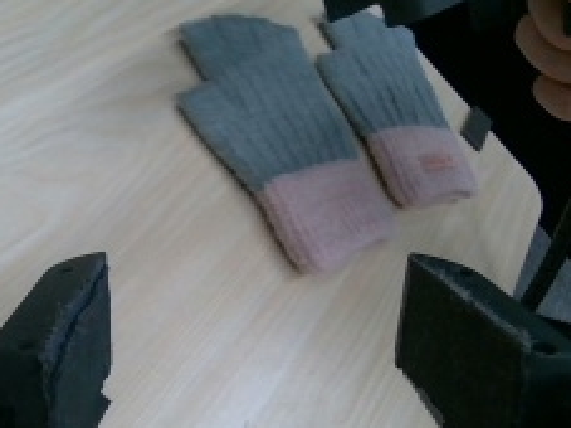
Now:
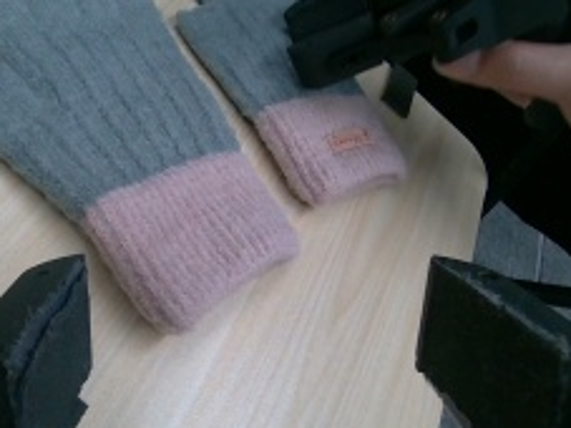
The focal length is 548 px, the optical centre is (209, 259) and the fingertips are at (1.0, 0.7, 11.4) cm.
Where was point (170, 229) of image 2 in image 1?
[315, 205]
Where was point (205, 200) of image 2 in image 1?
[336, 189]
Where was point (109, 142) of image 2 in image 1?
[277, 142]
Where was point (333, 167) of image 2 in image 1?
[423, 180]
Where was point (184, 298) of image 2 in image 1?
[324, 250]
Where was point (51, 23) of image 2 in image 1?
[240, 57]
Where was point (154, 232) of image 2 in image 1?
[306, 205]
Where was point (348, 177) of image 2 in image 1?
[433, 189]
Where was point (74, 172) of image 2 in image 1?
[256, 159]
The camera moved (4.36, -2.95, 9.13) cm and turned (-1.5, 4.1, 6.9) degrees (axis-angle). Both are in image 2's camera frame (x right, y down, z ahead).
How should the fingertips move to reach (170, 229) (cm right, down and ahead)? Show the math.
In image 1: (315, 205)
Lens distortion: small
Corrected for the turn = (315, 205) rotated by (1.5, -4.1, -6.9) degrees = (267, 181)
Parallax in x = 267 - 170 = 97 px
Pixels from centre = 267 - 209 = 58 px
Depth = (focal length * move right - pixels from centre * move ahead) / parallax = (548 * 4.36 - 58 * 9.13) / 97 = (2389.28 - 529.54) / 97 = 1859.74 / 97 = 19.2 cm
Right of the camera = (x - centre x) * depth / focal length = (170 - 209) * 19.2 / 548 = -1.4 cm
Down from the camera = (y - centre y) * depth / focal length = (229 - 259) * 19.2 / 548 = -1.1 cm
Offset = (right, down, depth) - fingertips = (-1.4, -1.1, 19.2) - (1.0, 0.7, 11.4) = (-2.4, -1.8, 7.8) cm
Is that point where the fingertips would close? no
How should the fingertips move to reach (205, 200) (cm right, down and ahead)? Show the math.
In image 1: (336, 189)
Lens distortion: small
Corrected for the turn = (336, 189) rotated by (1.5, -4.1, -6.9) degrees = (286, 163)
Parallax in x = 286 - 205 = 81 px
Pixels from centre = 286 - 209 = 77 px
Depth = (focal length * move right - pixels from centre * move ahead) / parallax = (548 * 4.36 - 77 * 9.13) / 81 = (2389.28 - 703.01) / 81 = 1686.27 / 81 = 20.8 cm
Right of the camera = (x - centre x) * depth / focal length = (205 - 209) * 20.8 / 548 = -0.2 cm
Down from the camera = (y - centre y) * depth / focal length = (200 - 259) * 20.8 / 548 = -2.2 cm
Offset = (right, down, depth) - fingertips = (-0.2, -2.2, 20.8) - (1.0, 0.7, 11.4) = (-1.2, -2.9, 9.4) cm
Is that point where the fingertips would close? no
